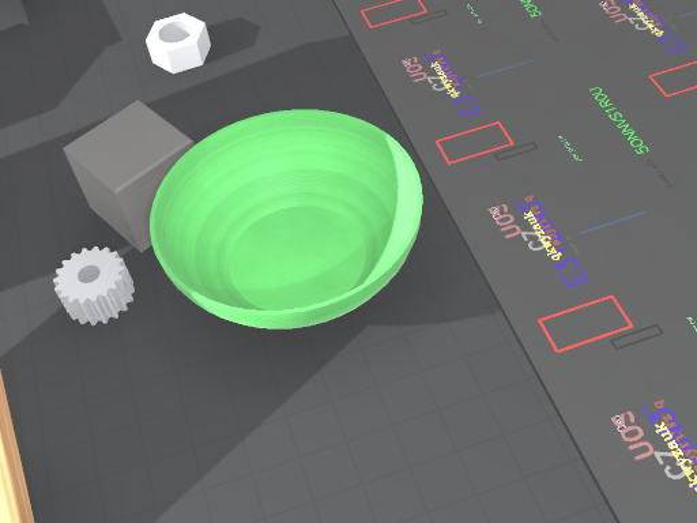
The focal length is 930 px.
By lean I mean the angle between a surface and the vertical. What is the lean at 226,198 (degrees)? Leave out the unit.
43
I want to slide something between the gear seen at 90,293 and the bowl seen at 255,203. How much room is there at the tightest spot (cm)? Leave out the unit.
2.8
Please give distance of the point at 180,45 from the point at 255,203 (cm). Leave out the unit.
13.7
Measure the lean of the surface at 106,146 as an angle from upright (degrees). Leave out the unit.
90
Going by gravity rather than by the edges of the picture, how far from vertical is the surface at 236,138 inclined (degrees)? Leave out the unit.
12
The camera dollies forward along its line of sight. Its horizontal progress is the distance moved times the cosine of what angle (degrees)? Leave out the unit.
51
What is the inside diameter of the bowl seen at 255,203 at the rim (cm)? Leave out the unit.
11.9
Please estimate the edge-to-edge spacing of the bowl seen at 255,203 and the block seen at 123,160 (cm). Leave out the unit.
0.6
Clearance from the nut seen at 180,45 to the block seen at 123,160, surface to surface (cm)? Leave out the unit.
7.4
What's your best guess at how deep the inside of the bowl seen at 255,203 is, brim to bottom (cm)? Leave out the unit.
3.9
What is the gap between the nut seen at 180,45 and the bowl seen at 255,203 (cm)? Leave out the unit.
11.5
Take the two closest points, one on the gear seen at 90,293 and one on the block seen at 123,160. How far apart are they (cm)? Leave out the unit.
1.3
